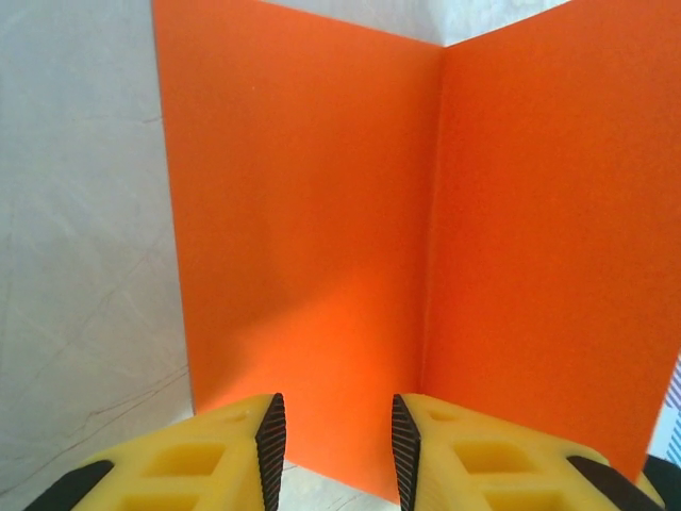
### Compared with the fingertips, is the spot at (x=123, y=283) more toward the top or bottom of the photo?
top

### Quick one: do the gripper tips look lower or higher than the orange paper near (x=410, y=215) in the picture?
lower

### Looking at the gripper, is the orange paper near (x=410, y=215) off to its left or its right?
right

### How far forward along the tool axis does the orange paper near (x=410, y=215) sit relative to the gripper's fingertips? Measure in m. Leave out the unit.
0.058

